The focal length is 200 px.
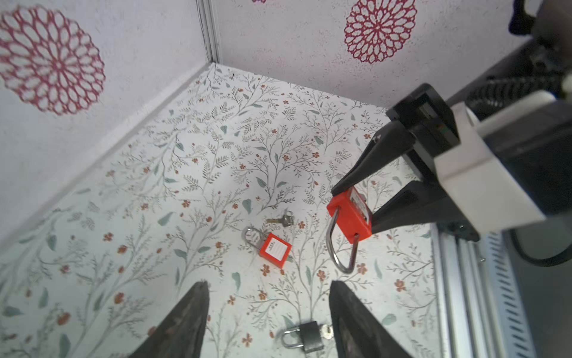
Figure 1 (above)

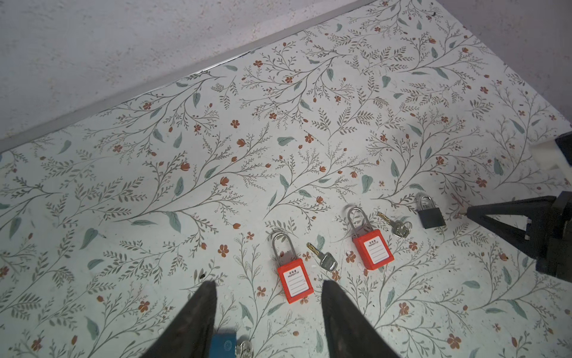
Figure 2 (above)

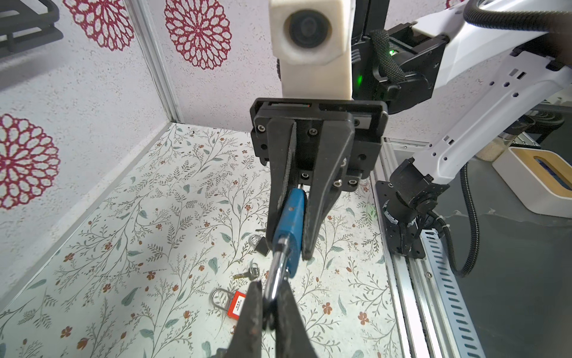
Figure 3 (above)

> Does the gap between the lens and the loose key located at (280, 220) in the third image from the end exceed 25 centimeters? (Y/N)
Y.
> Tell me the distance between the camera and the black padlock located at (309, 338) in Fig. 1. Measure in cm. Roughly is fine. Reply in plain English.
From the look of it, the black padlock located at (309, 338) in Fig. 1 is 28 centimeters from the camera.
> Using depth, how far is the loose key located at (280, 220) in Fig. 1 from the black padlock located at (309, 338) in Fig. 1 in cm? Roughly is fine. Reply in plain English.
The estimated distance from the black padlock located at (309, 338) in Fig. 1 to the loose key located at (280, 220) in Fig. 1 is 18 centimeters.
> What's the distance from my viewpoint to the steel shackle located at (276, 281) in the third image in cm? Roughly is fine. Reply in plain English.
Measured from the camera, the steel shackle located at (276, 281) in the third image is 9 centimeters away.
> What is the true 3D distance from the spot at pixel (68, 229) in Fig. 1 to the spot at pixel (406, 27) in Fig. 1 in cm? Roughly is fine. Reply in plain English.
The real-world distance between the spot at pixel (68, 229) in Fig. 1 and the spot at pixel (406, 27) in Fig. 1 is approximately 88 centimeters.
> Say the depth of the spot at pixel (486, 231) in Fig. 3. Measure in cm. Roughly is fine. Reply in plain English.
The spot at pixel (486, 231) in Fig. 3 lies at roughly 47 centimeters from the camera.
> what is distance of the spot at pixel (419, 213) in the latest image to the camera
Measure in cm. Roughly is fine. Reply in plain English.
The distance between the lens and the spot at pixel (419, 213) in the latest image is 43 centimeters.
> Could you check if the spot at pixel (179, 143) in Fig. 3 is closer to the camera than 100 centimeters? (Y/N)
Y.
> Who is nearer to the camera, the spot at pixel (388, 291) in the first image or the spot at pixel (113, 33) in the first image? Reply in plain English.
Between the spot at pixel (388, 291) in the first image and the spot at pixel (113, 33) in the first image, the lens is nearest to the spot at pixel (388, 291) in the first image.
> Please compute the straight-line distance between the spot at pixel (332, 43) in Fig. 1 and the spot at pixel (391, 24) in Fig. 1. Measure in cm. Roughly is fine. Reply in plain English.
The spot at pixel (332, 43) in Fig. 1 and the spot at pixel (391, 24) in Fig. 1 sit about 15 centimeters from each other.
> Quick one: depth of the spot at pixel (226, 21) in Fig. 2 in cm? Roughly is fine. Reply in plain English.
From the look of it, the spot at pixel (226, 21) in Fig. 2 is 42 centimeters from the camera.
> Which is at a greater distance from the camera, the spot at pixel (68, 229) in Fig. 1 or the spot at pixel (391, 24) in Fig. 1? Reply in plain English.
Between the spot at pixel (68, 229) in Fig. 1 and the spot at pixel (391, 24) in Fig. 1, the object deeper in the scene is the spot at pixel (391, 24) in Fig. 1.
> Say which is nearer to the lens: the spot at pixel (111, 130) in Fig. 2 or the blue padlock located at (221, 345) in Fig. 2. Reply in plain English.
Measured from the camera, the closer of the spot at pixel (111, 130) in Fig. 2 and the blue padlock located at (221, 345) in Fig. 2 is the blue padlock located at (221, 345) in Fig. 2.
